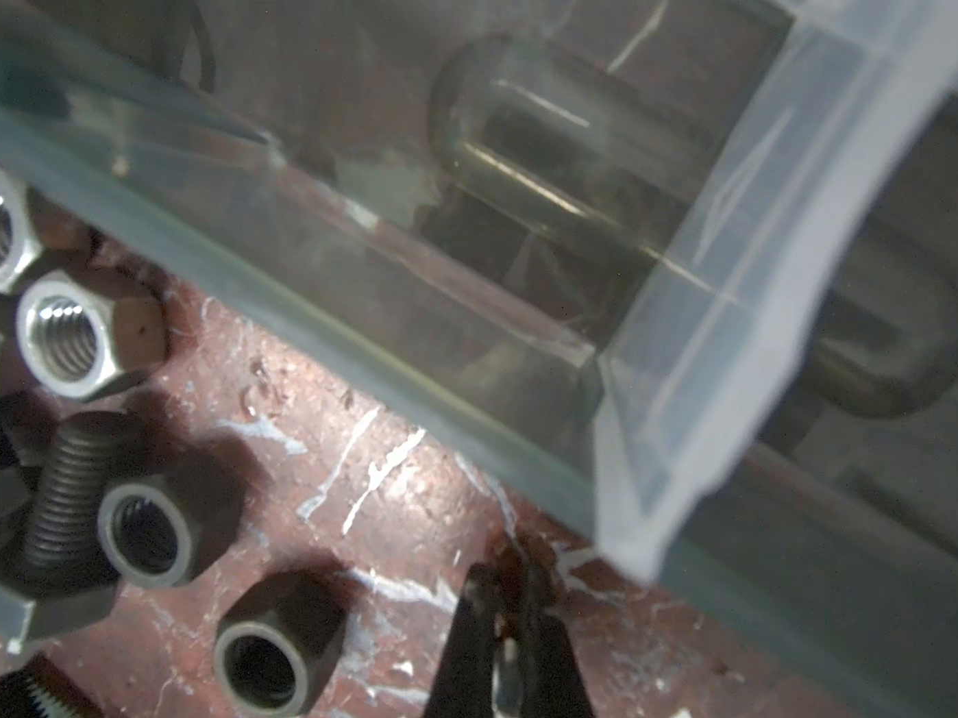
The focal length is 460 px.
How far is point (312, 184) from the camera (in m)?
0.091
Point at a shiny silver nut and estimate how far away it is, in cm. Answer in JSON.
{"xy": [86, 330], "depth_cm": 10.0}
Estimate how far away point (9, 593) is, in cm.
9.3
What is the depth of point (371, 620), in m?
0.106
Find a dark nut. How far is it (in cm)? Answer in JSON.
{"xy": [168, 518], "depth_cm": 10.2}
